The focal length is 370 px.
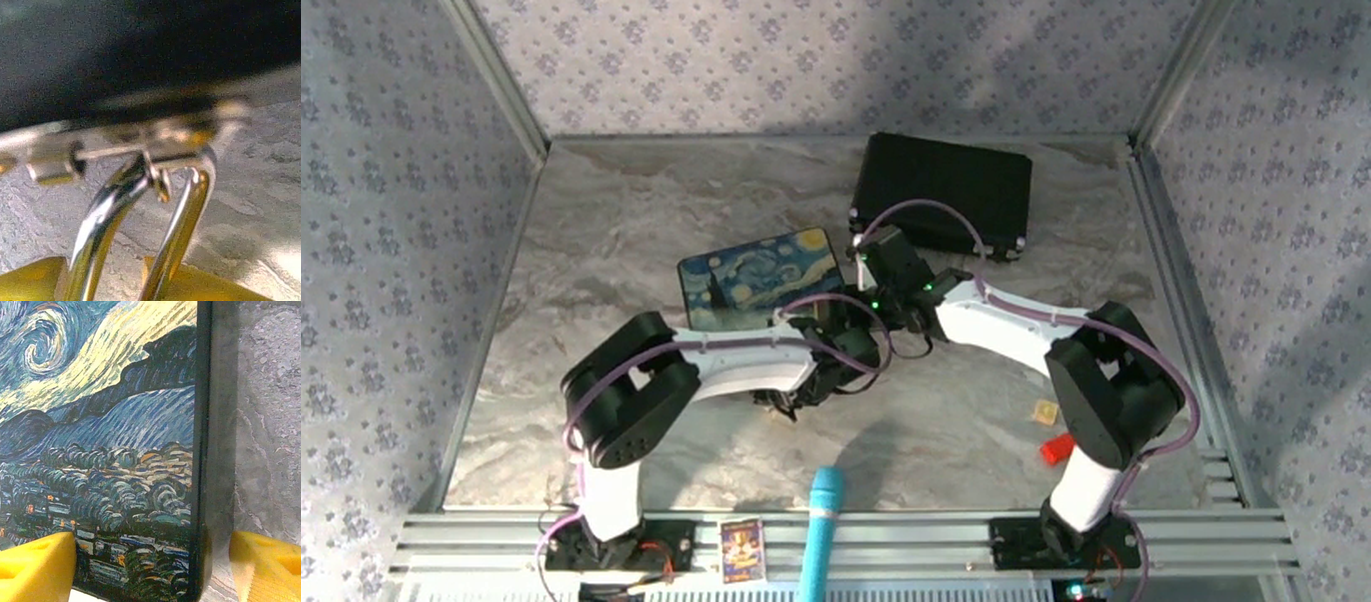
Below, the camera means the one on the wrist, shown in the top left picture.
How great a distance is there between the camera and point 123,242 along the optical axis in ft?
0.34

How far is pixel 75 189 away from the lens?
0.11 m

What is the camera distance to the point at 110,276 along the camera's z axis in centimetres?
7.3

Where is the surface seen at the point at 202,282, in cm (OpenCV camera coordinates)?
(0.9, 2.5, 7.2)

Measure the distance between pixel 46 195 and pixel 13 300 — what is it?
0.158 feet

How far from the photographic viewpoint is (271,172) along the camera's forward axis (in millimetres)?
92

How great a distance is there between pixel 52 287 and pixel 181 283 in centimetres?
2.5

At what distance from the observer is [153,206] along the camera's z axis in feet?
0.33

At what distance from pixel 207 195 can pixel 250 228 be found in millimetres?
13

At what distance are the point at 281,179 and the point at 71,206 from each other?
0.188 feet

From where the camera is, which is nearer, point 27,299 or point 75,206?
point 27,299

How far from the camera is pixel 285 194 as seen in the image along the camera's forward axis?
0.301ft

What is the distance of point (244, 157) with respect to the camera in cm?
9.3

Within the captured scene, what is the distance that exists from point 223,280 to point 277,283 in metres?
0.03

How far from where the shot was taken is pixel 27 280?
0.07m

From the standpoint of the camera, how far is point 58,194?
0.11 meters

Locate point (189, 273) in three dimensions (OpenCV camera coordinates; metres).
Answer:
(0.007, 0.024, 0.076)

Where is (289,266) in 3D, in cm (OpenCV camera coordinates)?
(3.2, 2.7, 9.3)

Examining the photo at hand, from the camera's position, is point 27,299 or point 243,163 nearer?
point 27,299

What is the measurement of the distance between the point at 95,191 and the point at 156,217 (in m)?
0.02
